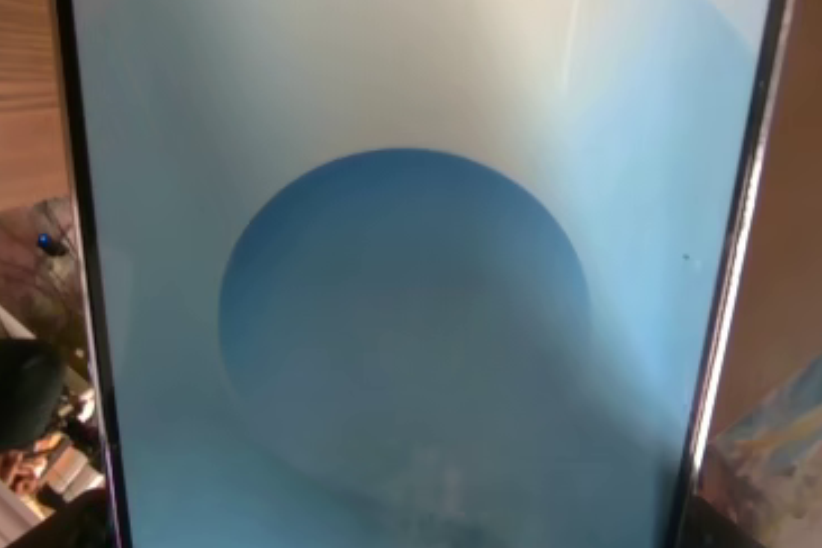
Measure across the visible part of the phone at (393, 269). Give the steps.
Actual span ≈ 6.9 cm
Edge pixels: (86, 269), (737, 269)
Apparent span = 737 − 86 = 651 px
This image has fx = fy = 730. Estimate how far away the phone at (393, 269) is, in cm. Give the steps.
Depth = focal length × actual span ÷ apparent span = 730 × 6.9 ÷ 651 = 7.7 cm
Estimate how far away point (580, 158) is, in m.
0.073
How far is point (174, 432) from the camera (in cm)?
8.4
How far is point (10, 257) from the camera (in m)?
2.184
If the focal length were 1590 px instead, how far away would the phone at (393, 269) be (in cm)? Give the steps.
Depth = focal length × actual span ÷ apparent span = 1590 × 6.9 ÷ 651 = 16.9 cm
